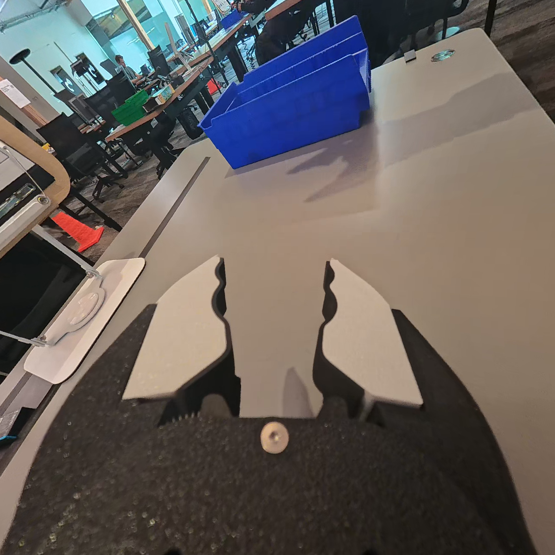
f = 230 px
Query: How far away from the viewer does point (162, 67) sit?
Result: About 404.9 cm.
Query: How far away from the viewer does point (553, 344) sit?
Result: About 14.8 cm.
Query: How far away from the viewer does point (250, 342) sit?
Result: About 24.2 cm.
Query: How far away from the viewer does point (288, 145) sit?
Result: About 43.8 cm.
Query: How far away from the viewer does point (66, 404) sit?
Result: About 5.8 cm.
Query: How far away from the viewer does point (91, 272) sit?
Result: About 44.0 cm.
